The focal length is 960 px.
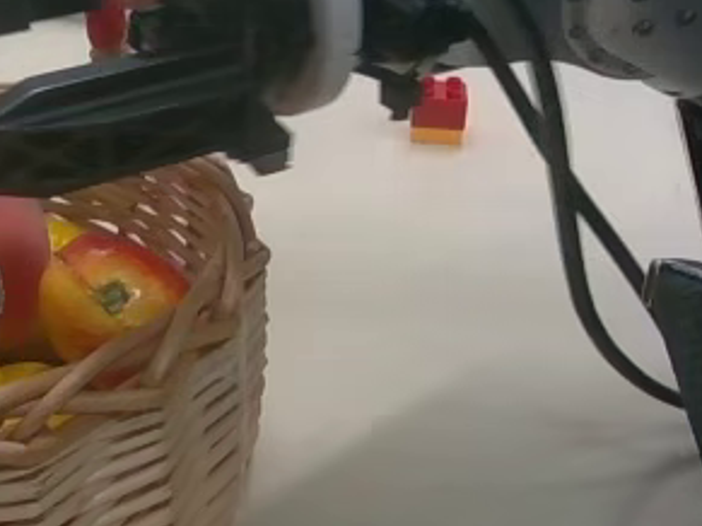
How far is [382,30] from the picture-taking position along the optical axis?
0.842 feet

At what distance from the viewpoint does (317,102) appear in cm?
24.5

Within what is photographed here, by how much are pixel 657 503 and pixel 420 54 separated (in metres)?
0.167

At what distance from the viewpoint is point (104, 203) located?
34.3cm

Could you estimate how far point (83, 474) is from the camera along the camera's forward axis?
199 millimetres

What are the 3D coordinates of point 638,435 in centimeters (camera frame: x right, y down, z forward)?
(9.9, 6.0, 35.2)

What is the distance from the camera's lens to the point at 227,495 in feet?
0.793

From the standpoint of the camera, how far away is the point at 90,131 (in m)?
0.203

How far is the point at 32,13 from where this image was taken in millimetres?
272

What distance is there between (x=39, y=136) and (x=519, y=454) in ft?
0.679

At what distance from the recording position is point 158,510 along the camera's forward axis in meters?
0.218

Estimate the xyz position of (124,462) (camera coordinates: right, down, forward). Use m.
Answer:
(-0.049, 0.044, 0.205)

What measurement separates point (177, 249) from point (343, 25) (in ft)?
0.397

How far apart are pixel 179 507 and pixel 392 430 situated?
0.432ft

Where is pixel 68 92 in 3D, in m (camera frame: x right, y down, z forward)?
(-0.061, -0.037, 0.201)

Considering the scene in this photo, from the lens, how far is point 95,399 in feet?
0.652
